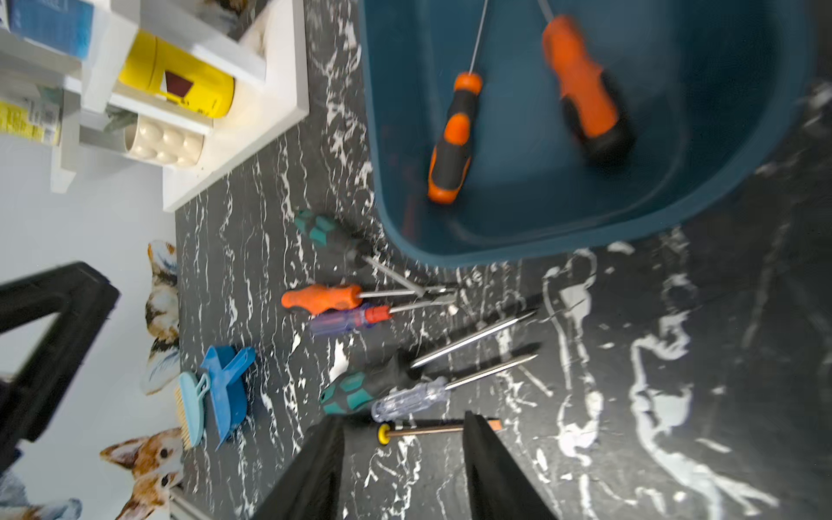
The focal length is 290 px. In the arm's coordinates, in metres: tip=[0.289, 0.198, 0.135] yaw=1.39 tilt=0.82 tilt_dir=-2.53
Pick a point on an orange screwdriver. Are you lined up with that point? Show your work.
Orange screwdriver: at (316, 298)
Where the gripper would land if lowered straight down: (515, 359)
Error right in the image ~ -0.175 m
Error up in the image ~ 0.032 m
Image right, in the arm's axes = (cos(yaw), sin(yaw)) = (cos(1.39), sin(1.39)) = (0.180, 0.984)
Image up, in the arm's axes = (-sin(yaw), cos(yaw)) = (-0.984, 0.180)
Move = error right * image right + error up * image up = -0.175 * (0.180, 0.984) + 0.032 * (-0.984, 0.180) = (-0.063, -0.166) m
Goal = tip + move = (0.289, 0.198) + (-0.063, -0.166) = (0.226, 0.032) m
Distance to move = sqrt((-0.063)**2 + (-0.166)**2) = 0.178 m
Lined up (within 0.02 m)? 0.178 >= 0.02, so no
